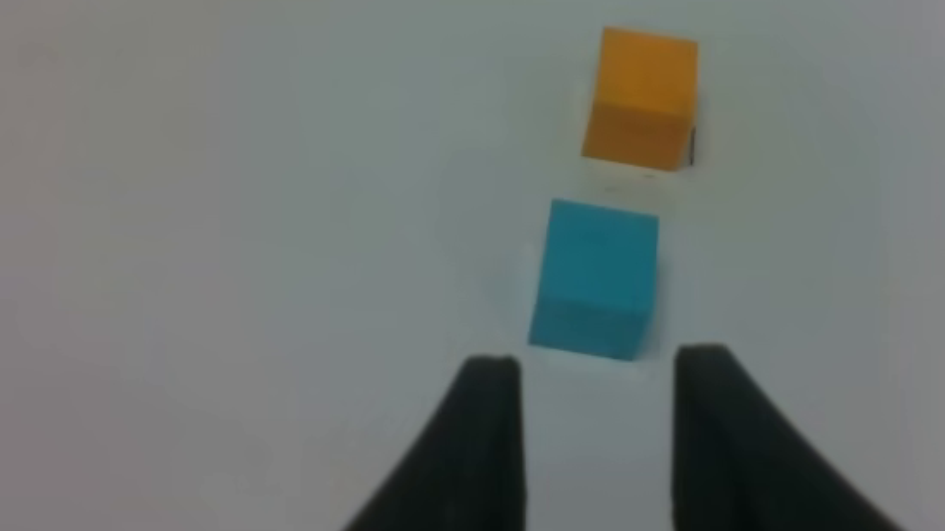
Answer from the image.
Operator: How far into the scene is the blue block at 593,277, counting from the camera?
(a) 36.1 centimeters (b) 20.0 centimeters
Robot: a
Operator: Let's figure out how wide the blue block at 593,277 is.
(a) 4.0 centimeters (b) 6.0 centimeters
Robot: a
